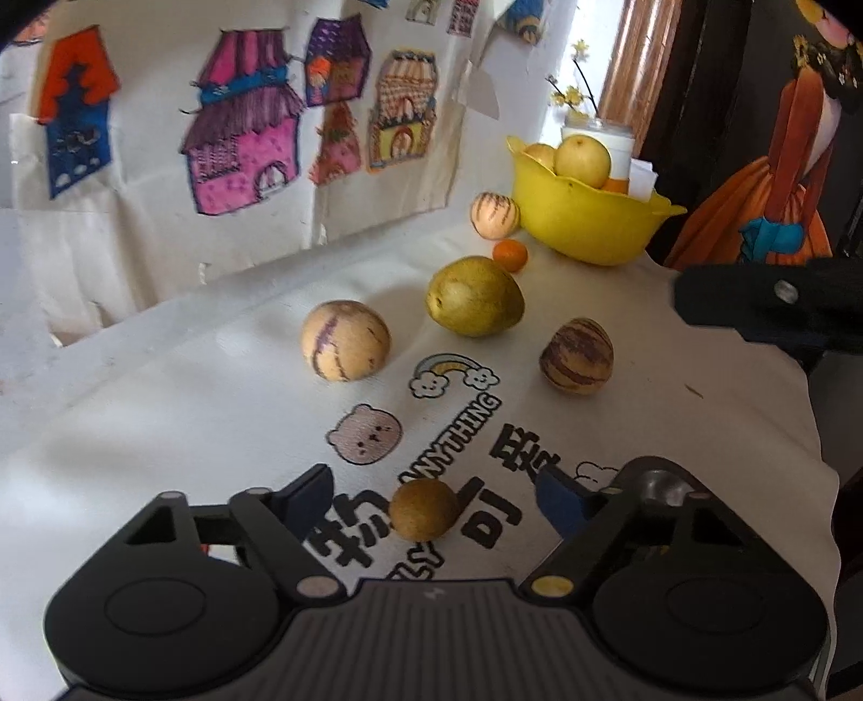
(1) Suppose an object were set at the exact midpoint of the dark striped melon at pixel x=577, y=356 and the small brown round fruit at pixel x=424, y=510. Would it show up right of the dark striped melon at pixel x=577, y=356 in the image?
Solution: no
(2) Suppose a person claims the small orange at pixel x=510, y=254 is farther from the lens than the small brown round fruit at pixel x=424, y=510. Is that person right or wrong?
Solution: right
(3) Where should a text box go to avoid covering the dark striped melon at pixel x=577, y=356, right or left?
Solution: left
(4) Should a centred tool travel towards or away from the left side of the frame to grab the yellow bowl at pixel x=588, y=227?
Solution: away from
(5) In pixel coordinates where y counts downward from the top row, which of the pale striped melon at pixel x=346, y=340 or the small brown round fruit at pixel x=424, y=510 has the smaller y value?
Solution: the pale striped melon
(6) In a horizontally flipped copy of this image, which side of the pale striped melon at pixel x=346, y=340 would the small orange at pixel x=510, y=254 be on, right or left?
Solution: left
